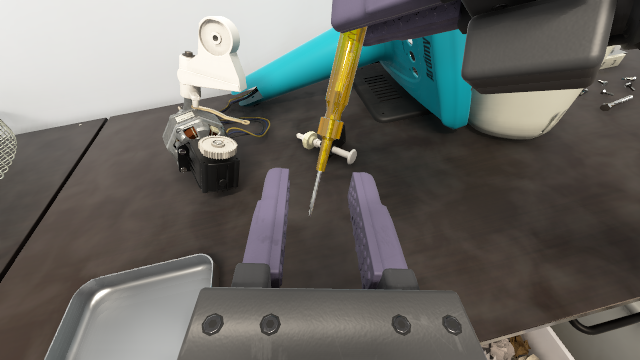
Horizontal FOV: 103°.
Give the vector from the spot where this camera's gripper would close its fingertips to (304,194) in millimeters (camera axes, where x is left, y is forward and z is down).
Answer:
(19, 191, 17)

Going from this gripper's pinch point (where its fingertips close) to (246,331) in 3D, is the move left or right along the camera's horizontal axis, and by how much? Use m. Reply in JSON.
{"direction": "left", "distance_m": 0.017}

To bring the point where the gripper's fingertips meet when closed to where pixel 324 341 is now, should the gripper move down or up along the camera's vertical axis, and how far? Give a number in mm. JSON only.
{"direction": "down", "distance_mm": 35}

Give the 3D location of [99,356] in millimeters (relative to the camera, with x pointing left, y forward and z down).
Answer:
(188, 219, 150)

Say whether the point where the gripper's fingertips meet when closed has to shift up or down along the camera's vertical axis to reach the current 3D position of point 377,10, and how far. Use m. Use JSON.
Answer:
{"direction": "up", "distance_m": 0.075}

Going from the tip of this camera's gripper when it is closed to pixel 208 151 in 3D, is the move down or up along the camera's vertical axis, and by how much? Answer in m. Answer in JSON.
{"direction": "up", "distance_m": 0.031}

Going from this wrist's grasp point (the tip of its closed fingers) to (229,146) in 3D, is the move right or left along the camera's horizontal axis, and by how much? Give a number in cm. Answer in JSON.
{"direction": "left", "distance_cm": 10.1}

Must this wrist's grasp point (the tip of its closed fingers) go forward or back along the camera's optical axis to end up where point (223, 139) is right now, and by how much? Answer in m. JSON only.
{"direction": "forward", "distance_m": 0.165}

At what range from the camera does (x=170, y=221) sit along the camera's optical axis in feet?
1.027

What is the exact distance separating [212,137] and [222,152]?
0.035 meters

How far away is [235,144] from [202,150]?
0.116 ft

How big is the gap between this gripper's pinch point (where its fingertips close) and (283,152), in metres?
0.261

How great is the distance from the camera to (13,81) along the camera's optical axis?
0.446 metres

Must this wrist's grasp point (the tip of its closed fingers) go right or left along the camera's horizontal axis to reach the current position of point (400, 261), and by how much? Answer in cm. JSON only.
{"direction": "right", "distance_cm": 2.8}

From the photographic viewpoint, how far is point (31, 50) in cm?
42.1

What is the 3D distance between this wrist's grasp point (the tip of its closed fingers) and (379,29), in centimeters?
8.8

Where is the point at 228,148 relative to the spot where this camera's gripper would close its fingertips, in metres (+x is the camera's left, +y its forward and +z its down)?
(0.100, 0.151, -0.036)

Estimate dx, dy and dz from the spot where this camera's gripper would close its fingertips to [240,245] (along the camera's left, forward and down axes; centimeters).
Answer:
(8.7, 15.0, 7.0)

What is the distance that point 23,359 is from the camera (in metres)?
0.224
